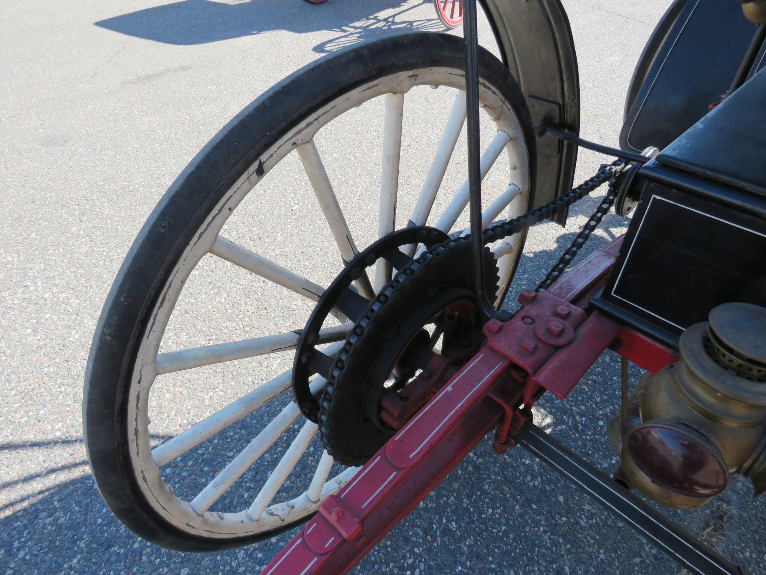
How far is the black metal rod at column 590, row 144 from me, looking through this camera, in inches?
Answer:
51.3 inches or so.
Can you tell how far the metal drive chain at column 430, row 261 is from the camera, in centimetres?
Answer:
Roughly 96.0 centimetres.
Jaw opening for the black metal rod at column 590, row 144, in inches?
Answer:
Close to 0.6 inches.
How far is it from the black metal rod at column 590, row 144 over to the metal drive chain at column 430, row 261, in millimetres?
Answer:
Just about 539 millimetres.
